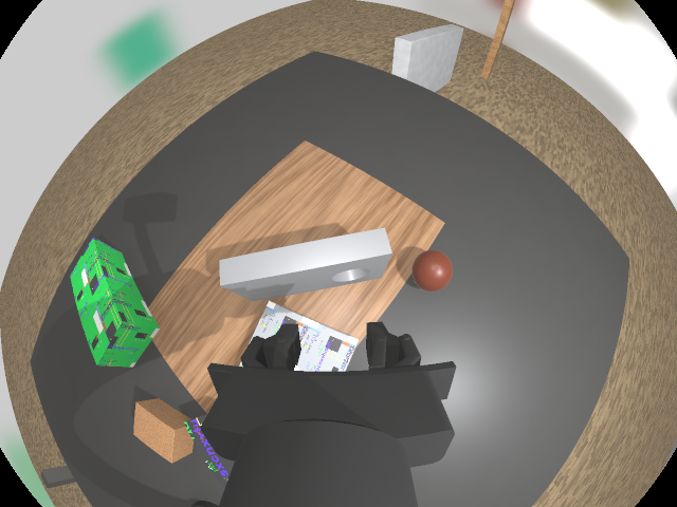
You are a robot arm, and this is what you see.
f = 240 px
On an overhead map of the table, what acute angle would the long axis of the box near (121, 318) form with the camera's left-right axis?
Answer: Around 40 degrees.
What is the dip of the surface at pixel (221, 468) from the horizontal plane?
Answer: Around 0 degrees.
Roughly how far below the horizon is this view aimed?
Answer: Around 69 degrees.
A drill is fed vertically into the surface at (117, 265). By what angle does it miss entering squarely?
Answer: Around 90 degrees.
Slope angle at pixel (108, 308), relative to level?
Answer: Around 0 degrees.
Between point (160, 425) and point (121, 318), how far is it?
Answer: Around 165 millimetres.
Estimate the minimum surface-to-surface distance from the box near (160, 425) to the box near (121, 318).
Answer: Around 81 millimetres.
